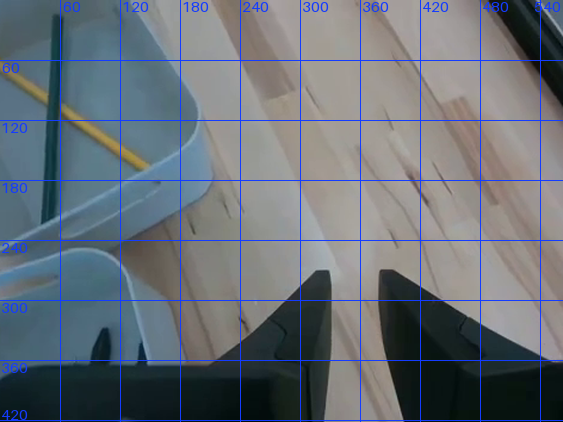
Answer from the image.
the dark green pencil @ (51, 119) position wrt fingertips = 20.6 cm to the left; 2.4 cm up; 19.2 cm forward
